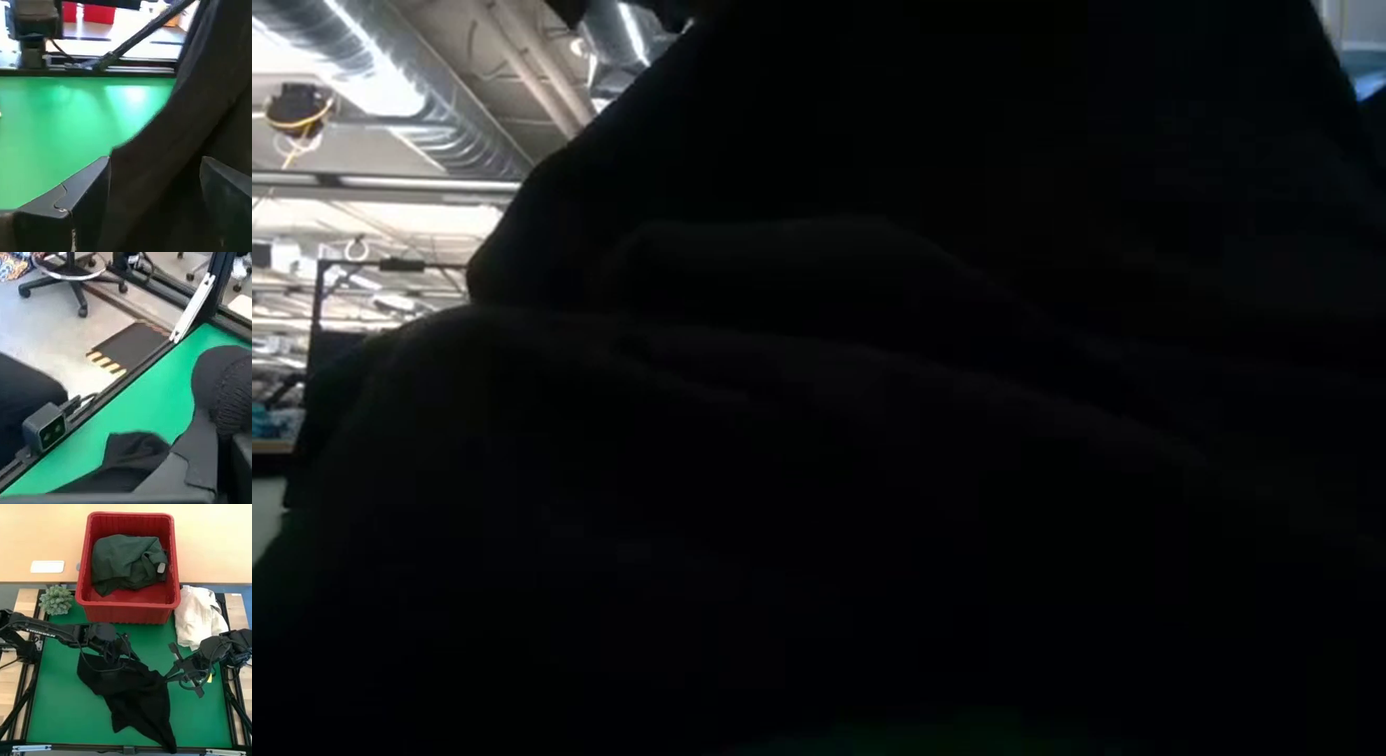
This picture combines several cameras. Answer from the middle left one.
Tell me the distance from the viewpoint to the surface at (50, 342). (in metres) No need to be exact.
around 1.95 m
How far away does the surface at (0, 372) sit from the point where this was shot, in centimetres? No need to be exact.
around 88 cm
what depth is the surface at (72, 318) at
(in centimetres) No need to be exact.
around 213 cm
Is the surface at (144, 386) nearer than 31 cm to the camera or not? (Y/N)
N
